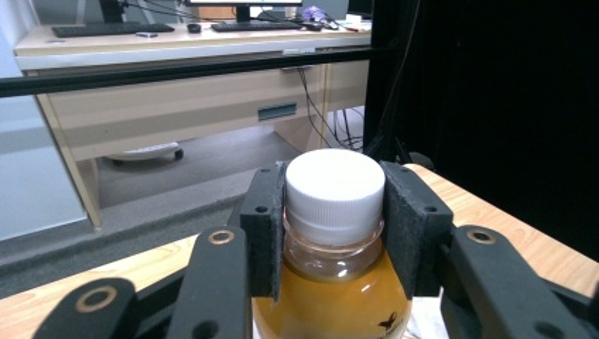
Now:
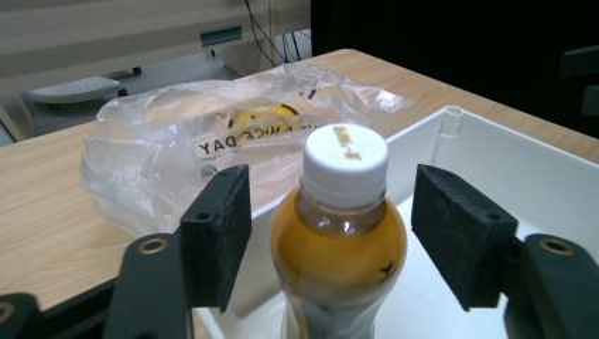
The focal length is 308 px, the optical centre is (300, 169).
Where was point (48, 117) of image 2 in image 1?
[111, 172]
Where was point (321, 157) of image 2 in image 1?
moved
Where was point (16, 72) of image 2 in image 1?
[96, 140]
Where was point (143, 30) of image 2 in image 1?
[208, 106]
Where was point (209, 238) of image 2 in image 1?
on the gripper
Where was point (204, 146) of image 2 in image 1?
hidden
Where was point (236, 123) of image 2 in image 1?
hidden
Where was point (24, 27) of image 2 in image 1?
[111, 104]
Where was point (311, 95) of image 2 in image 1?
hidden
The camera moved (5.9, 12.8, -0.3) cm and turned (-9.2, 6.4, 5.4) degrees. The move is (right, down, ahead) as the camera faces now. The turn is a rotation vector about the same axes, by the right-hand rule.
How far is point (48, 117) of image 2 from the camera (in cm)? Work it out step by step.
Same point in image 1: (111, 172)
Lens distortion: small
Corrected for the turn = (111, 172) rotated by (9.2, -6.4, -5.4) degrees = (57, 142)
Parallax in y = 142 - 117 = 25 px
Pixels from centre = 142 - 169 = -27 px
Depth = (focal length × move down - pixels from centre × move ahead) / parallax = (308 × 12.8 - (-27) × (-0.3)) / 25 = (3942.4 - 8.1) / 25 = 3934.3 / 25 = 157.4 cm
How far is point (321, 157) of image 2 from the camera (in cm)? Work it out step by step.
Same point in image 1: it moved, so can't triangulate
Estimated depth ≈ 10.0 cm
